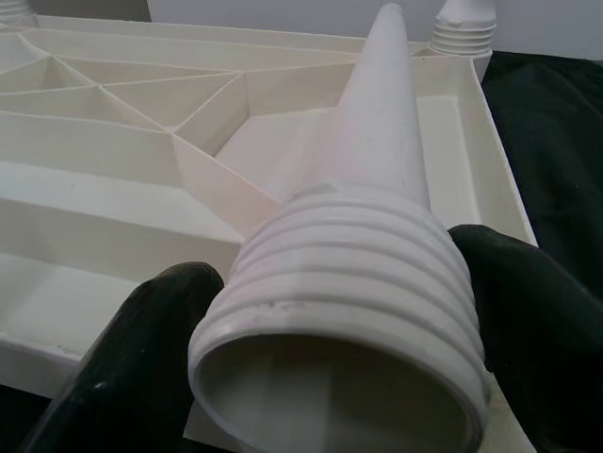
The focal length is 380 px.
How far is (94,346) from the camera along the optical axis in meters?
0.06

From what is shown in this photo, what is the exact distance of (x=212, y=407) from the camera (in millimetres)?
68

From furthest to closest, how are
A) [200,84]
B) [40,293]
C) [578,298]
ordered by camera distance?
[200,84]
[40,293]
[578,298]

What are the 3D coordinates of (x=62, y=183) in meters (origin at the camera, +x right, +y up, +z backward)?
(-0.119, 0.020, -0.190)

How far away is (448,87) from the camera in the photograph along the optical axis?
0.32 metres

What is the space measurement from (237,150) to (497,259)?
19.2cm

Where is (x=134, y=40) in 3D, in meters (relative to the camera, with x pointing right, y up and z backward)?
(-0.147, 0.160, -0.335)

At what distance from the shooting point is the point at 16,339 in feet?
0.31

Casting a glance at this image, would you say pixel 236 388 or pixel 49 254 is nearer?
pixel 236 388

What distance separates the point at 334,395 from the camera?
0.07 meters

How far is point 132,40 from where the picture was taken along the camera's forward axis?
0.34 metres

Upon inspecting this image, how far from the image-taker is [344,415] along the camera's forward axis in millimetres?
74

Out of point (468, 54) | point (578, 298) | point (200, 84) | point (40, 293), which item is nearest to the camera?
point (578, 298)

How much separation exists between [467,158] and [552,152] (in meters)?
0.07

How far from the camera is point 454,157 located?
0.794ft

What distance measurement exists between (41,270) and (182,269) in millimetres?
120

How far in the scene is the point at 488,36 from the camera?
0.34 meters

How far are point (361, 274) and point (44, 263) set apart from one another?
165 mm

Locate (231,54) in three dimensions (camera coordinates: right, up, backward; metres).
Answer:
(-0.057, 0.135, -0.307)

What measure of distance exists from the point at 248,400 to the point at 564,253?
0.587 feet

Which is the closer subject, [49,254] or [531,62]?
[49,254]

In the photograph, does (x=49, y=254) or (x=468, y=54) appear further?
(x=468, y=54)
